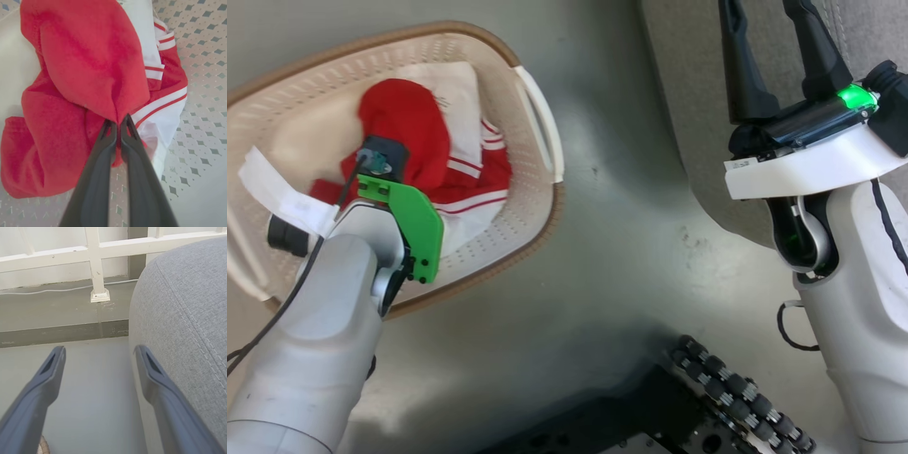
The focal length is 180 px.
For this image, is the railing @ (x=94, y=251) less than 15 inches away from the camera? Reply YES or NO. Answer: NO
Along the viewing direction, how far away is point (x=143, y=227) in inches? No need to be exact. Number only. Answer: 26
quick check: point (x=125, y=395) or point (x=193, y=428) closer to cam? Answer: point (x=193, y=428)
